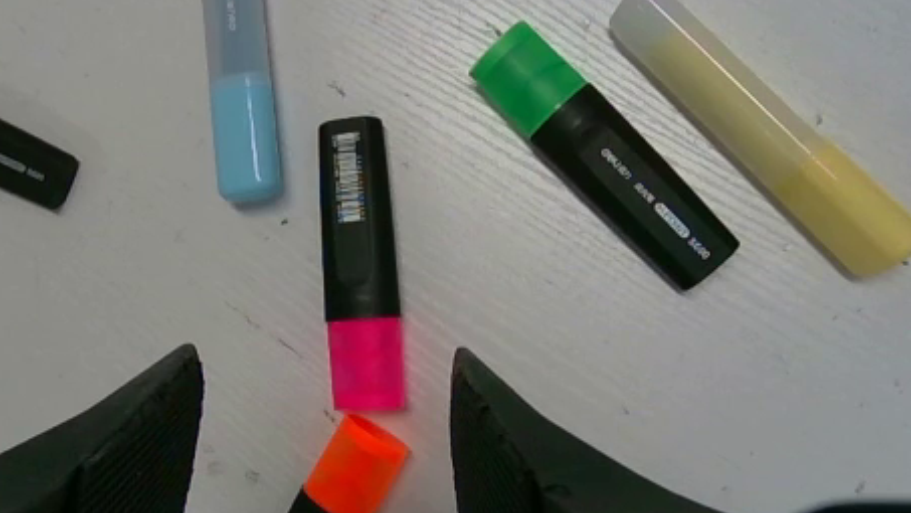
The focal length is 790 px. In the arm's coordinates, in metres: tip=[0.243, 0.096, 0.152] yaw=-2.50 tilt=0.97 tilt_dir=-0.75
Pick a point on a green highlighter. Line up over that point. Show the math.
Green highlighter: at (545, 99)
Going straight down, the gripper lands at: (436, 346)
Gap right in the picture ≈ 0.040 m
Gap up in the picture ≈ 0.084 m
Picture right, in the arm's axes = (cos(yaw), sin(yaw)) = (cos(-2.50), sin(-2.50)) = (-0.801, -0.598)
Picture up, in the arm's axes = (-sin(yaw), cos(yaw)) = (0.598, -0.801)
Move = gap right × picture right + gap up × picture up = 0.040 × (-0.801, -0.598) + 0.084 × (0.598, -0.801) = (0.018, -0.091) m
Goal = tip + move = (0.243, 0.096) + (0.018, -0.091) = (0.261, 0.005) m
Length of the move = √(0.018² + (-0.091)²) = 0.093 m
Lined up before the move (within 0.02 m)? 0.093 ≥ 0.02, so no
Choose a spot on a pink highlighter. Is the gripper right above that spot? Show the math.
Pink highlighter: at (358, 240)
Going straight down, the gripper lands at: (436, 346)
Gap right in the picture ≈ -0.025 m
Gap up in the picture ≈ 0.038 m
Picture right, in the arm's axes = (cos(yaw), sin(yaw)) = (cos(-2.50), sin(-2.50)) = (-0.801, -0.598)
Picture up, in the arm's axes = (-sin(yaw), cos(yaw)) = (0.598, -0.801)
Move = gap right × picture right + gap up × picture up = -0.025 × (-0.801, -0.598) + 0.038 × (0.598, -0.801) = (0.043, -0.015) m
Goal = tip + move = (0.243, 0.096) + (0.043, -0.015) = (0.286, 0.081) m
Length of the move = √(0.043² + (-0.015)²) = 0.046 m
Lined up (within 0.02 m)? 0.046 ≥ 0.02, so no
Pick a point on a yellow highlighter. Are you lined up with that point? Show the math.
Yellow highlighter: at (827, 194)
Going straight down, the gripper lands at: (436, 346)
Gap right in the picture ≈ 0.124 m
Gap up in the picture ≈ 0.049 m
Picture right, in the arm's axes = (cos(yaw), sin(yaw)) = (cos(-2.50), sin(-2.50)) = (-0.801, -0.598)
Picture up, in the arm's axes = (-sin(yaw), cos(yaw)) = (0.598, -0.801)
Move = gap right × picture right + gap up × picture up = 0.124 × (-0.801, -0.598) + 0.049 × (0.598, -0.801) = (-0.070, -0.113) m
Goal = tip + move = (0.243, 0.096) + (-0.070, -0.113) = (0.173, -0.017) m
Length of the move = √((-0.070)² + (-0.113)²) = 0.133 m
Lined up (within 0.02 m)? 0.133 ≥ 0.02, so no
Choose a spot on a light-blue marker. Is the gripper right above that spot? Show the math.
Light-blue marker: at (246, 149)
Going straight down, the gripper lands at: (436, 346)
Gap right in the picture ≈ -0.068 m
Gap up in the picture ≈ 0.072 m
Picture right, in the arm's axes = (cos(yaw), sin(yaw)) = (cos(-2.50), sin(-2.50)) = (-0.801, -0.598)
Picture up, in the arm's axes = (-sin(yaw), cos(yaw)) = (0.598, -0.801)
Move = gap right × picture right + gap up × picture up = -0.068 × (-0.801, -0.598) + 0.072 × (0.598, -0.801) = (0.098, -0.017) m
Goal = tip + move = (0.243, 0.096) + (0.098, -0.017) = (0.341, 0.079) m
Length of the move = √(0.098² + (-0.017)²) = 0.099 m
Lined up (within 0.02 m)? 0.099 ≥ 0.02, so no
